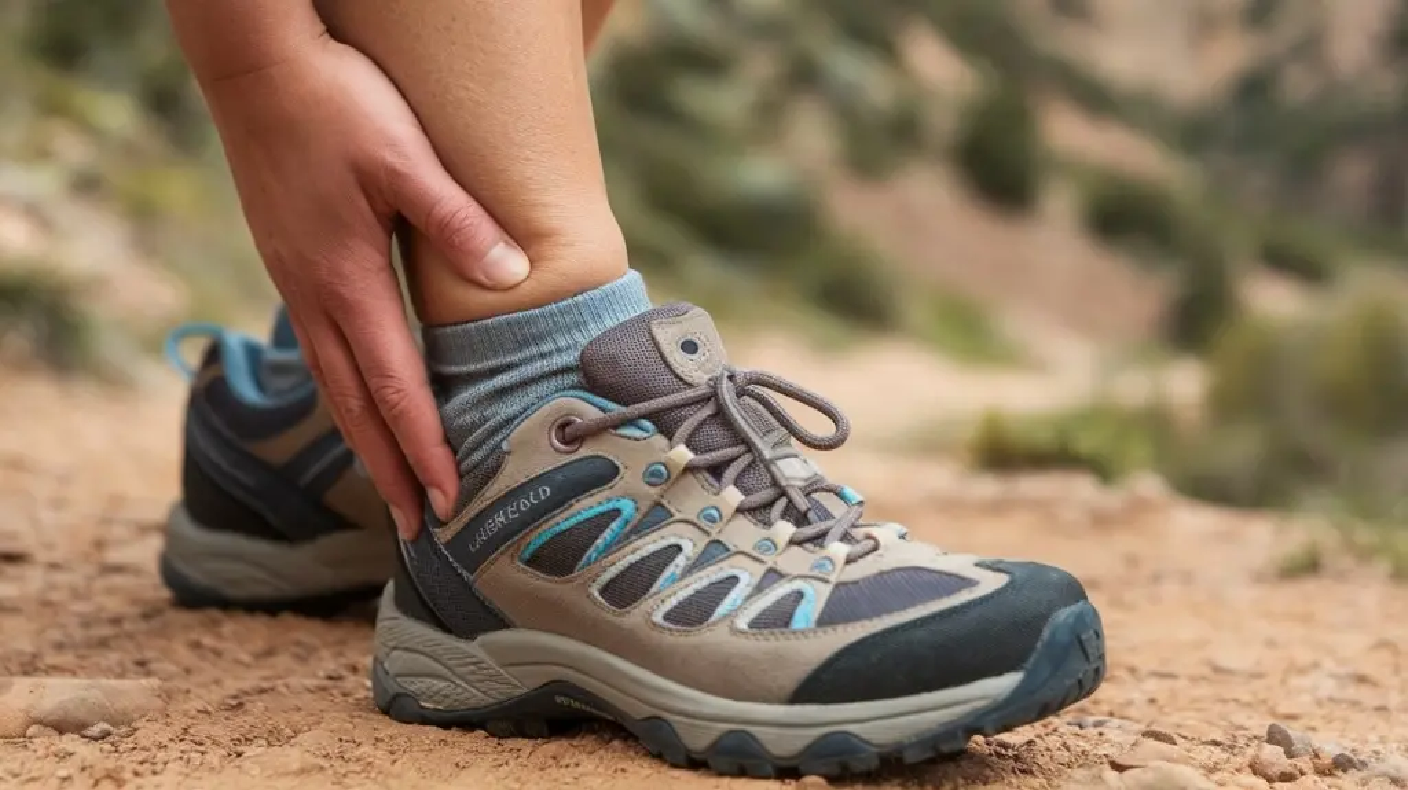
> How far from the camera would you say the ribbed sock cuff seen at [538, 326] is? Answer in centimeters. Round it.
Depth: 85 centimeters.
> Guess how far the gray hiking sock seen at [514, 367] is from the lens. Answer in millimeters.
The camera is 848 millimeters from the gray hiking sock seen at [514, 367].
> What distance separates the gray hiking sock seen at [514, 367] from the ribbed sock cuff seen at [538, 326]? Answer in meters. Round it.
I get 0.02 meters.
